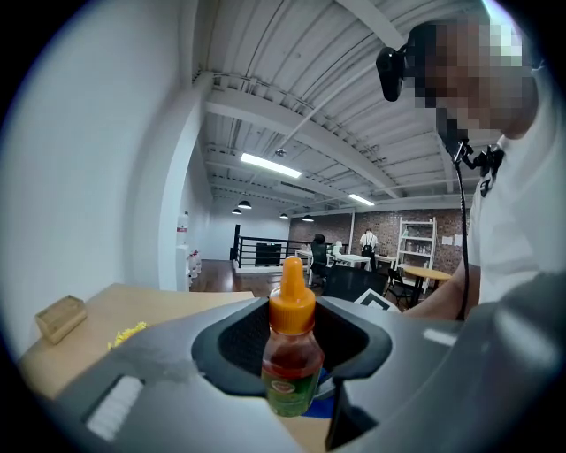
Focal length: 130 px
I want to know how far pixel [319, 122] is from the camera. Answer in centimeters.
approximately 174.6 cm
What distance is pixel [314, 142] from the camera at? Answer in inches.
approximately 71.8 in
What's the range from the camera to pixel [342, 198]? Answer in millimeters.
approximately 4597 mm
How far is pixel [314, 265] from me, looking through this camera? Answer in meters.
approximately 2.701 m
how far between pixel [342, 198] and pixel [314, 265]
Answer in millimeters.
approximately 3044 mm
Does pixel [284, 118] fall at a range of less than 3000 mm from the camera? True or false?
true
